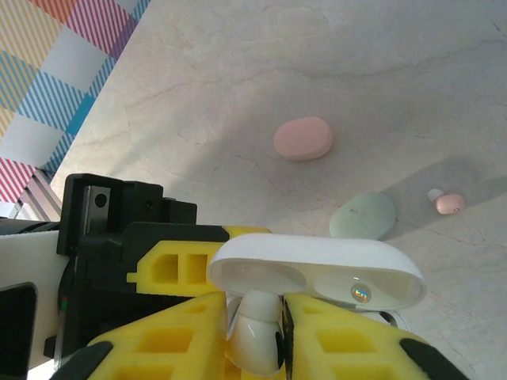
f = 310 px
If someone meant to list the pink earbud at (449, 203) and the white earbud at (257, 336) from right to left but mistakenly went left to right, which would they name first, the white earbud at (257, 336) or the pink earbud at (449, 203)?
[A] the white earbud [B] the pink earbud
[A] the white earbud
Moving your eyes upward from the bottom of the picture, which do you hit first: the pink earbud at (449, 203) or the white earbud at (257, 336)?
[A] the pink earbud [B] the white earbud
[B] the white earbud
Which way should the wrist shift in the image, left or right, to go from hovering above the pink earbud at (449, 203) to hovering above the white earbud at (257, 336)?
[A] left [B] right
[A] left
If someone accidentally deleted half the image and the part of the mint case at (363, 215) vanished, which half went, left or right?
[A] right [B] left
[A] right
